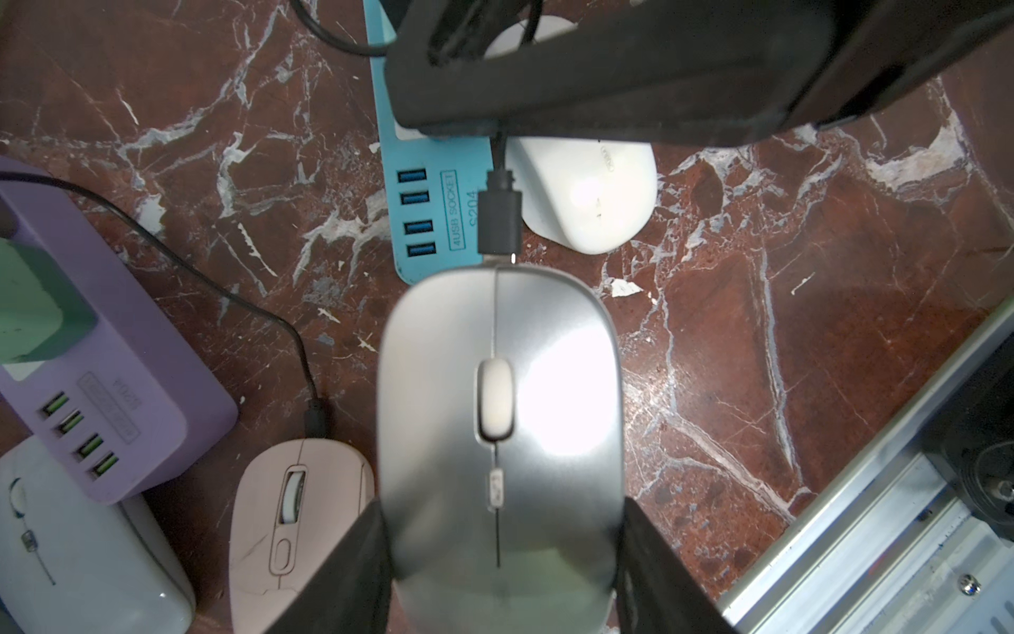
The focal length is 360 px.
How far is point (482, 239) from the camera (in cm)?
9.0
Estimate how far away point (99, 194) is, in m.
0.182
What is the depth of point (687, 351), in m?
0.193
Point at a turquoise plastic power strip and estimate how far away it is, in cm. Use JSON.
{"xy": [434, 170], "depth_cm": 16.0}
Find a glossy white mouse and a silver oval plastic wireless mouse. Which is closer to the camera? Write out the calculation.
Glossy white mouse: at (304, 492), depth ≈ 15.5 cm
Silver oval plastic wireless mouse: at (501, 401), depth ≈ 7.6 cm
Compare the depths: 7.6 < 15.5
Answer: silver oval plastic wireless mouse
